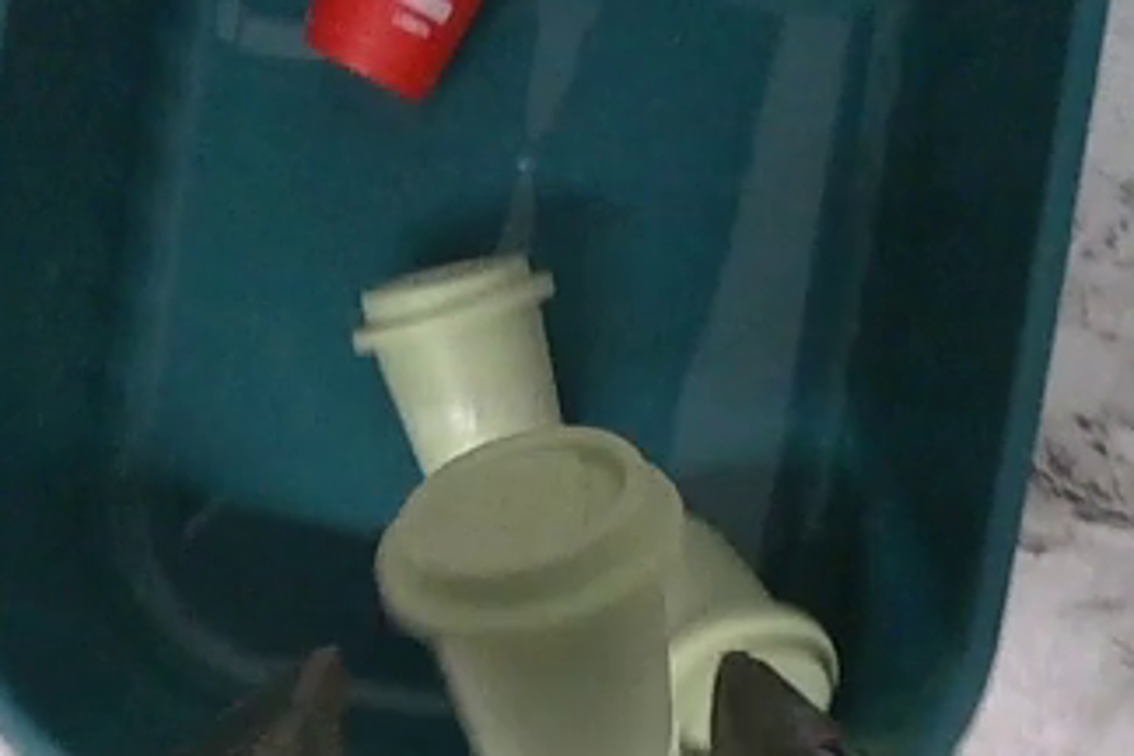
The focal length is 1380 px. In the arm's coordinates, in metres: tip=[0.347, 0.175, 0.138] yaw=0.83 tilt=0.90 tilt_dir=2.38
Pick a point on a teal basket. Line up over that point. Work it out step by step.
Teal basket: pixel (768, 96)
Going straight down, the gripper lands at: (506, 635)
Offset right in the picture ≈ 0.051 m
Offset up in the picture ≈ 0.103 m
Picture right, in the arm's axes = (cos(yaw), sin(yaw)) = (cos(0.83), sin(0.83)) = (0.675, 0.738)
Picture up, in the arm's axes = (-sin(yaw), cos(yaw)) = (-0.738, 0.675)
Move = offset right · picture right + offset up · picture up = 0.051 · (0.675, 0.738) + 0.103 · (-0.738, 0.675) = (-0.042, 0.107) m
New position = tip + move = (0.347, 0.175) + (-0.042, 0.107) = (0.305, 0.282) m
Distance to move = √((-0.042)² + 0.107²) = 0.115 m
Lined up before the move (within 0.02 m)? 0.115 ≥ 0.02, so no
